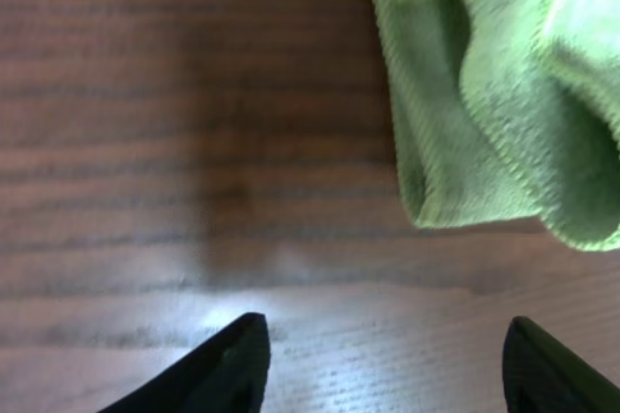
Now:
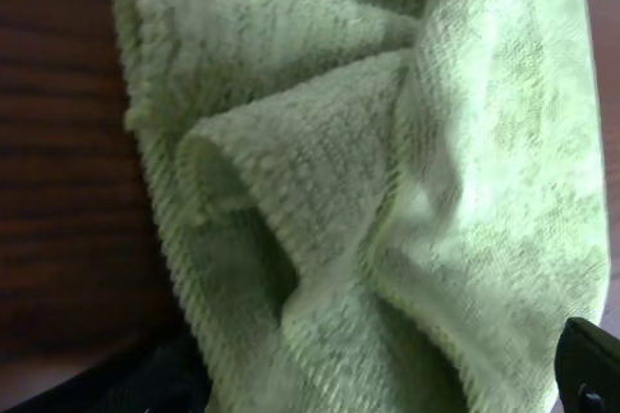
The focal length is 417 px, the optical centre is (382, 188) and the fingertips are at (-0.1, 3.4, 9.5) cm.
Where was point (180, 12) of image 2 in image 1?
out of view
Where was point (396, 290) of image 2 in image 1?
[568, 78]
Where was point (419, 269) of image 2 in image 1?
[596, 62]
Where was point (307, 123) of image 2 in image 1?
out of view
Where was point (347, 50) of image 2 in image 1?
out of view
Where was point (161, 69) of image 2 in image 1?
out of view
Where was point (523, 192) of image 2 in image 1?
out of view
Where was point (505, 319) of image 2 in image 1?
out of view
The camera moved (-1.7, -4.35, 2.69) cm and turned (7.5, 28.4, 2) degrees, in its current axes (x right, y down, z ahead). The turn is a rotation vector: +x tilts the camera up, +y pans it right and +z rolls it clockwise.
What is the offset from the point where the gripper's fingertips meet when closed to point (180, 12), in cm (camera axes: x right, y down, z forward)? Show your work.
Same point in image 1: out of view, so can't triangulate
Estimated depth ≈ 7.8 cm
Right of the camera = (x - centre x) × depth / focal length = (180 - 382) × 7.8 / 417 = -3.8 cm
Down from the camera = (y - centre y) × depth / focal length = (12 - 188) × 7.8 / 417 = -3.3 cm
Offset = (right, down, depth) - fingertips = (-3.8, -3.3, 7.8) - (-0.1, 3.4, 9.5) = (-3.7, -6.7, -1.7) cm
Would closing now pinch that exact spot? no
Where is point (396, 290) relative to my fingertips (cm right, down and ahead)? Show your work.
Same point in image 1: (568, 78)
Lens distortion: small
With the camera's turn undone = (568, 78) rotated by (-7.5, -28.4, -2) degrees = (346, 140)
Disparity in y = 140 - 290 = -150 px
Pixels from centre = 140 - 188 = -48 px
Depth = (focal length × move down - pixels from centre × move ahead) / disparity = (417 × (-4.35) - (-48) × 2.69) / (-150) = (-1813.95 - (-129.12)) / (-150) = -1684.83 / (-150) = 11.2 cm
Right of the camera = (x - centre x) × depth / focal length = (396 - 382) × 11.2 / 417 = 0.4 cm
Down from the camera = (y - centre y) × depth / focal length = (290 - 188) × 11.2 / 417 = 2.7 cm
Offset = (right, down, depth) - fingertips = (0.4, 2.7, 11.2) - (-0.1, 3.4, 9.5) = (0.5, -0.7, 1.7) cm
Would closing now pinch that exact spot? no
